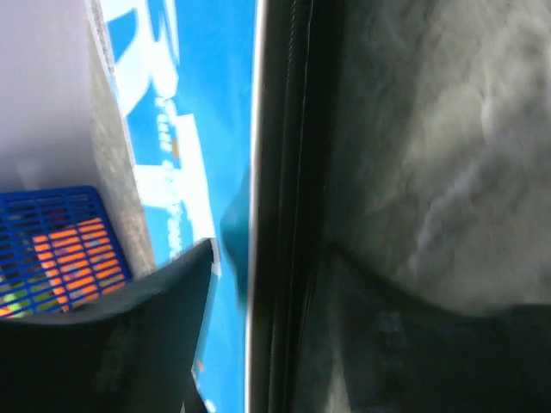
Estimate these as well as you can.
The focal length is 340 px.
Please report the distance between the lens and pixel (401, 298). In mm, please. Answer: about 83 millimeters
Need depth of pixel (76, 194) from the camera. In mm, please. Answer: about 608 millimeters
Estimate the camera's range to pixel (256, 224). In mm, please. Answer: about 126 millimeters
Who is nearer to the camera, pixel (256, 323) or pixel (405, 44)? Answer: pixel (405, 44)
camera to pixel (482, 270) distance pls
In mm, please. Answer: about 100 millimeters
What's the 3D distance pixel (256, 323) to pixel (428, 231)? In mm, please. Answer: about 79 millimeters
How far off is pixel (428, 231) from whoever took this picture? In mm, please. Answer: about 111 millimeters
